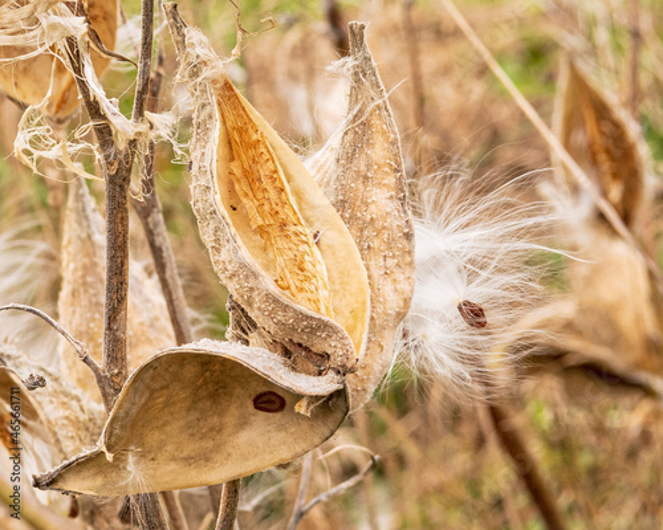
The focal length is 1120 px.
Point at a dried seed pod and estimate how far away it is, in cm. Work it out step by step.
Pixel: (371, 208)
Opposite edges: (358, 23), (371, 394)
Span in pixels = √((371 - 358)² + (394 - 23)²) = 371 px
Physical span ≈ 10.0 cm
Distance from the camera = focal length × physical span / span in pixels = 1120 × 10.0 / 371 = 30.2 cm
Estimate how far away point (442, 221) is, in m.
0.374
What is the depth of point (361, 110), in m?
0.304
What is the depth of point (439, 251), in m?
0.364
